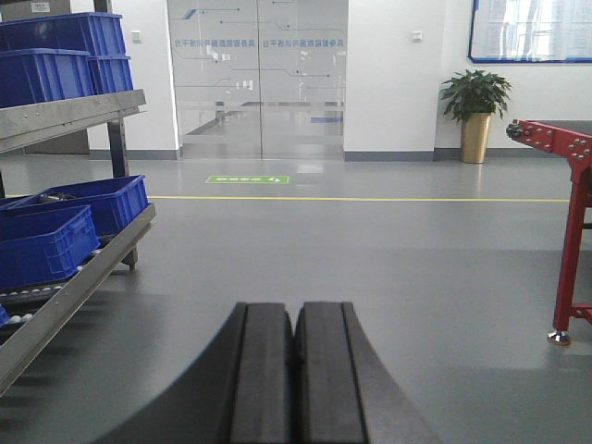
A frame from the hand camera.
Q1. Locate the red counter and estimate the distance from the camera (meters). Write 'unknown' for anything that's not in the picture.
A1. (571, 232), 1.66 m

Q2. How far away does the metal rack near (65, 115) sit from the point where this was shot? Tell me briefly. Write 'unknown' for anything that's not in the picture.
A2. From the viewpoint of this photo, the metal rack near (65, 115) is 1.42 m away.

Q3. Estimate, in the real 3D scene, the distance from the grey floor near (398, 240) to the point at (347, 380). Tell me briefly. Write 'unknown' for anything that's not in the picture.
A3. As the crow flies, the grey floor near (398, 240) to the point at (347, 380) is 2.76 m.

